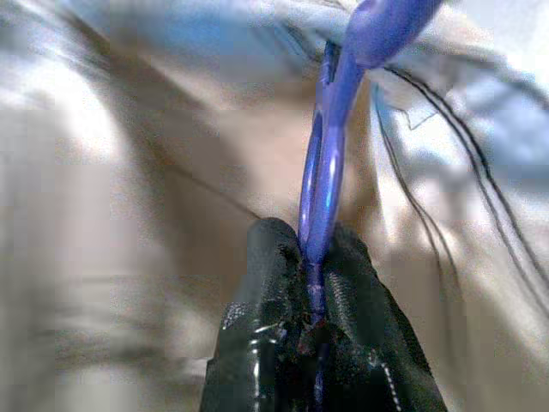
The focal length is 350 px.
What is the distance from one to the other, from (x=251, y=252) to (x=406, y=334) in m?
0.035

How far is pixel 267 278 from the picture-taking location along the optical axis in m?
0.068

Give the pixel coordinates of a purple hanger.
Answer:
[330, 145]

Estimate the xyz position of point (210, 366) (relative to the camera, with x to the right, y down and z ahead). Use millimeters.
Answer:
(-11, 29, 61)

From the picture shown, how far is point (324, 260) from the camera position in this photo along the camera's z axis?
0.077 m

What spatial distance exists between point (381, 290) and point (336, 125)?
0.112 ft

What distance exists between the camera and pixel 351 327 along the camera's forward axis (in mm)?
61

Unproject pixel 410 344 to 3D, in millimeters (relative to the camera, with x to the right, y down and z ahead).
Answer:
(24, 26, 63)

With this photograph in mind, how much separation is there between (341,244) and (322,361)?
0.087ft

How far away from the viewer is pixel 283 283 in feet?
0.219

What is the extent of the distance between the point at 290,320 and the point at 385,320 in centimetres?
1.8

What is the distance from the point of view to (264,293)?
64 mm

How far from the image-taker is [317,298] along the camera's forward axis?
7.1cm

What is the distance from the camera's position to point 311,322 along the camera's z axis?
0.066m

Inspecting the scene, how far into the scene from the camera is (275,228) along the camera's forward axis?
83 mm
